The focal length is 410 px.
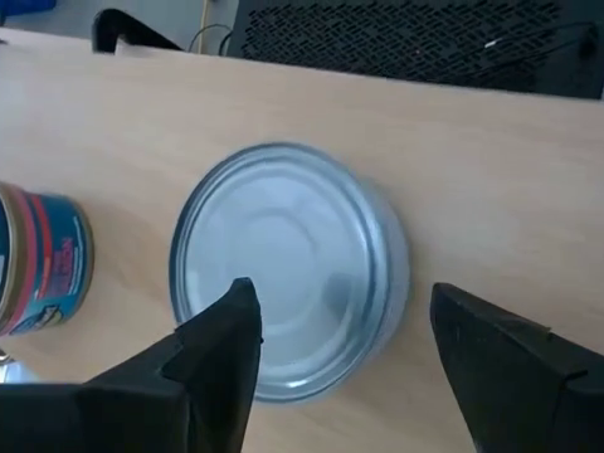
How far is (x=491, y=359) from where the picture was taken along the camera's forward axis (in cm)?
7.7

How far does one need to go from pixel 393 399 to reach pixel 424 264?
48 mm

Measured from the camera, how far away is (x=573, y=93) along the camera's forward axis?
1.556 ft

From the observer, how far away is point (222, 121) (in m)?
0.192

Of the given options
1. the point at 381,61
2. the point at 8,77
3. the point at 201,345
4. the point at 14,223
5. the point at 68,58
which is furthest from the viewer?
the point at 381,61

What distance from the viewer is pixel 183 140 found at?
0.666ft

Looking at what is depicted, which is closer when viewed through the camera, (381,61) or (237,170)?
(237,170)

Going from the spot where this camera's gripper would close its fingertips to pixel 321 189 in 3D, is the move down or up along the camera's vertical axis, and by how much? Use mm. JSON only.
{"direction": "up", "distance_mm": 31}

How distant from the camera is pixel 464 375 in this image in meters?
0.087

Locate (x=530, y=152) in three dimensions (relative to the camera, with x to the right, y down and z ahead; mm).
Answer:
(72, -23, 128)

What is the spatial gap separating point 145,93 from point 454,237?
174 millimetres

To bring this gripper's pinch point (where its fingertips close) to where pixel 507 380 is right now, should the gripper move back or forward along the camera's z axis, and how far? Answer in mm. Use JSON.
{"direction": "back", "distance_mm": 37}

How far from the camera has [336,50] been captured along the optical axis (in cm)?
65.2

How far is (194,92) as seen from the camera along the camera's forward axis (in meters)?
0.203

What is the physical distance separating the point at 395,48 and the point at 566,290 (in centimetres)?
56.0

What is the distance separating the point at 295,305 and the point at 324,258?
17mm

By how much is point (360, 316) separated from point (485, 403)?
44mm

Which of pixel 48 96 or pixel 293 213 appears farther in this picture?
pixel 48 96

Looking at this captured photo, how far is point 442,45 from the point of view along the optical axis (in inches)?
22.22

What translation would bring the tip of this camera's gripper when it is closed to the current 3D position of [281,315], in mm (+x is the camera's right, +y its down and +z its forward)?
(-19, 9, 20)

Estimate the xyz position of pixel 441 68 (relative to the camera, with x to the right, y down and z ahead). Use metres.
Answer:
(0.192, -0.218, 0.562)

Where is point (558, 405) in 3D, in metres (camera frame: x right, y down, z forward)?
(0.038, 0.027, 0.059)

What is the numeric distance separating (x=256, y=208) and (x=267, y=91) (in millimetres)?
70

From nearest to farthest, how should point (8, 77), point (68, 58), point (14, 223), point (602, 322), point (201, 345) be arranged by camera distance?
1. point (201, 345)
2. point (602, 322)
3. point (14, 223)
4. point (68, 58)
5. point (8, 77)

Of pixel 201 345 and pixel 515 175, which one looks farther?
pixel 515 175

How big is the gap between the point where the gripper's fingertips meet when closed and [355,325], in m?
0.014

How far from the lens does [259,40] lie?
0.734m
